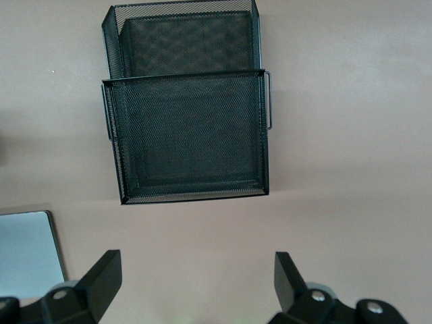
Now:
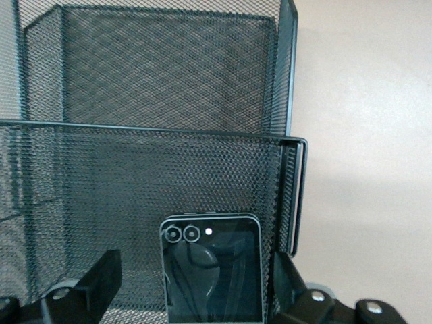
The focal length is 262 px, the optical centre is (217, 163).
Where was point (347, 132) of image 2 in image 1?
[301, 72]
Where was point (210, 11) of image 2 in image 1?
[214, 11]
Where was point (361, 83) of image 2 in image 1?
[305, 42]
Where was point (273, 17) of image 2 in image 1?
[249, 10]
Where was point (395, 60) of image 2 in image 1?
[323, 26]
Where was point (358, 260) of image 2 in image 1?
[316, 147]
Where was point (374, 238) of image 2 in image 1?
[324, 133]
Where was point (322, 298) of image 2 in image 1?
on the gripper
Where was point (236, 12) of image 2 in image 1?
[228, 9]
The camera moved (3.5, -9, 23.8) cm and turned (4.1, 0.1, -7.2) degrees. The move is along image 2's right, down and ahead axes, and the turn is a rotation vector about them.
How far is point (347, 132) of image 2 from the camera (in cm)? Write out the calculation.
Match in image 1: (301, 72)
Lens distortion: small
With the camera's turn undone = (301, 72) rotated by (-4.1, -0.1, 7.2) degrees = (308, 103)
Disparity in x = 308 − 347 = -39 px
Pixels from centre = 308 − 217 = 91 px
Depth = (focal length × move right − pixels from centre × move ahead) / disparity = (262 × 3.5 − 91 × 23.8) / (-39) = (917 − 2165.8) / (-39) = -1248.8 / (-39) = 32.0 cm
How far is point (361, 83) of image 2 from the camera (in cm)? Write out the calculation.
Match in image 1: (305, 42)
Lens distortion: small
With the camera's turn undone = (305, 42) rotated by (-4.1, -0.1, 7.2) degrees = (315, 76)
Disparity in x = 315 − 361 = -46 px
Pixels from centre = 315 − 217 = 98 px
Depth = (focal length × move right − pixels from centre × move ahead) / disparity = (262 × 3.5 − 98 × 23.8) / (-46) = (917 − 2332.4) / (-46) = -1415.4 / (-46) = 30.8 cm
